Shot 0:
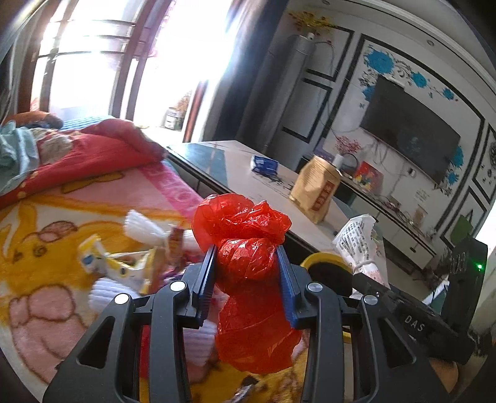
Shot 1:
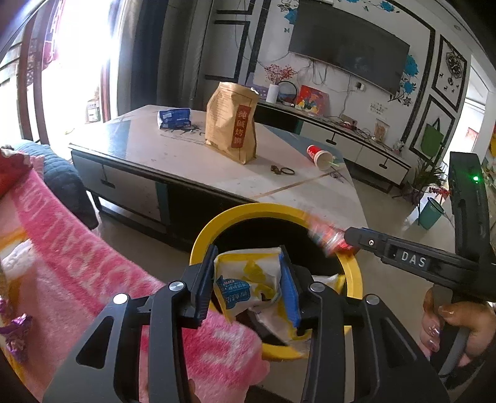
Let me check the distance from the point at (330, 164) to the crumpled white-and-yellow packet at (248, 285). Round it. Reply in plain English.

roughly 72cm

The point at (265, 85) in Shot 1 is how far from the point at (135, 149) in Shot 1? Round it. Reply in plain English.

About 166cm.

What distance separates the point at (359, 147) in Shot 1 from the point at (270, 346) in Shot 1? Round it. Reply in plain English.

Estimated: 185cm.

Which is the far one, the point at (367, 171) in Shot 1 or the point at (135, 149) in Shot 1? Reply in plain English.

The point at (367, 171) in Shot 1 is the farther one.

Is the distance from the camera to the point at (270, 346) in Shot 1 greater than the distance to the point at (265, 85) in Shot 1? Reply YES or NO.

NO.

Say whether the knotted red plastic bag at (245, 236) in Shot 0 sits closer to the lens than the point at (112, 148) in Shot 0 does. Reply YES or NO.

YES.

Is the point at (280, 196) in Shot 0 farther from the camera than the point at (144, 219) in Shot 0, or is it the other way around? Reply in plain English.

The point at (280, 196) in Shot 0 is deeper.

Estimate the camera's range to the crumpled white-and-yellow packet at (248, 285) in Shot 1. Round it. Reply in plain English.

Maybe 10cm.

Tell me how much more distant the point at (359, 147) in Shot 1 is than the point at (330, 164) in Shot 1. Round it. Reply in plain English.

The point at (359, 147) in Shot 1 is farther by 82cm.

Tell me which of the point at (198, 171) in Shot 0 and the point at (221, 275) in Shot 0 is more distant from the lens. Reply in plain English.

The point at (198, 171) in Shot 0 is more distant.

